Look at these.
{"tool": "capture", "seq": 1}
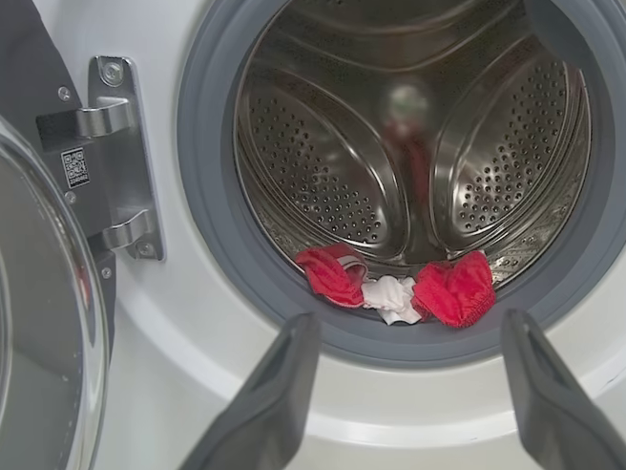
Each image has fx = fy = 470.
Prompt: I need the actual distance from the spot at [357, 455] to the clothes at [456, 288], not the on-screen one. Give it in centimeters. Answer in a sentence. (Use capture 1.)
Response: Measured in 3D, the distance from the spot at [357, 455] to the clothes at [456, 288] is 19 centimetres.

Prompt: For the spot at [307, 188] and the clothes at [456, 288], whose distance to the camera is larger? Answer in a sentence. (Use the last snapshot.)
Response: Between the spot at [307, 188] and the clothes at [456, 288], the greater distance from the camera belongs to the spot at [307, 188].

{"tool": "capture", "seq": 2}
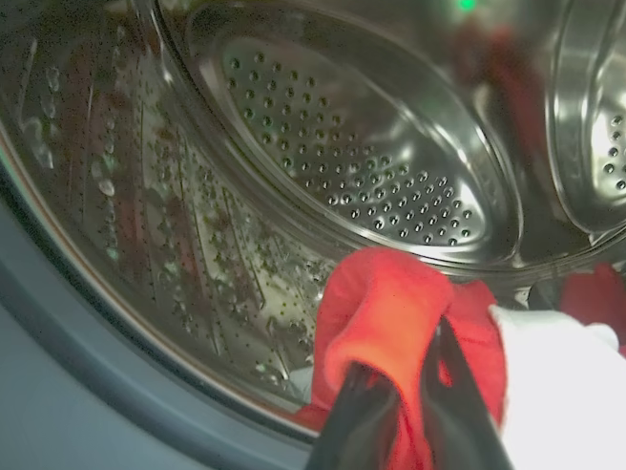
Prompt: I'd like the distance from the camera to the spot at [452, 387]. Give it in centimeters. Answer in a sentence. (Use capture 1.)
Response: From where the picture was taken, the spot at [452, 387] is about 41 centimetres away.

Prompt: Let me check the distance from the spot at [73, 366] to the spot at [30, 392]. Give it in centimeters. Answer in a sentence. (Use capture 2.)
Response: The distance from the spot at [73, 366] to the spot at [30, 392] is 2 centimetres.

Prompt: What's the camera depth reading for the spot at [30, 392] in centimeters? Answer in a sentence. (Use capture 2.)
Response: The spot at [30, 392] appears at a camera distance of 17 centimetres.

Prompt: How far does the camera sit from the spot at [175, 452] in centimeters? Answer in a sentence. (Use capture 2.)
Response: The distance from the camera to the spot at [175, 452] is 19 centimetres.

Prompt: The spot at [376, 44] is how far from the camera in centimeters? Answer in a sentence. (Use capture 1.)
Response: From where the picture was taken, the spot at [376, 44] is about 63 centimetres away.

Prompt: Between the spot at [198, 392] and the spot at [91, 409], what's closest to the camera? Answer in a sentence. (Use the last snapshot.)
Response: Between the spot at [91, 409] and the spot at [198, 392], the nearer to the camera turns out to be the spot at [91, 409].

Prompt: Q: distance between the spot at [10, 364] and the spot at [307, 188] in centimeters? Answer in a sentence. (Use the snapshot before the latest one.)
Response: The direct distance between the spot at [10, 364] and the spot at [307, 188] works out to 51 centimetres.

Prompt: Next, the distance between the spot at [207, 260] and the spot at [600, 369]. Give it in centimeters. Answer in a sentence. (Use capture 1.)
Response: The Euclidean distance from the spot at [207, 260] to the spot at [600, 369] measures 35 centimetres.

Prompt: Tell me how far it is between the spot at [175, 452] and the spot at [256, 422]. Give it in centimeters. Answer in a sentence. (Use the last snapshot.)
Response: The spot at [175, 452] and the spot at [256, 422] are 4 centimetres apart.

